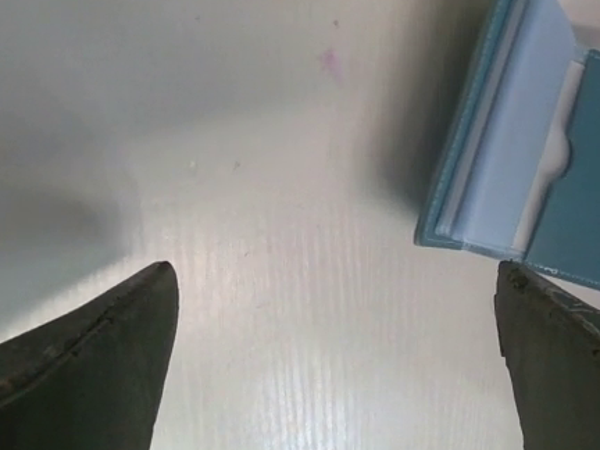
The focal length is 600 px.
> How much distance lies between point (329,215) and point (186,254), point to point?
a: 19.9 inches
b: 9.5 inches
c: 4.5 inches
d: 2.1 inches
d
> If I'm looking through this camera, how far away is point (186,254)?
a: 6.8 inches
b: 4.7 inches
a
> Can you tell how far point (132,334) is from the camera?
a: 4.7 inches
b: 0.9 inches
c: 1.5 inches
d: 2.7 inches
a
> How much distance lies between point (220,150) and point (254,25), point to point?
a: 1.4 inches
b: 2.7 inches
a
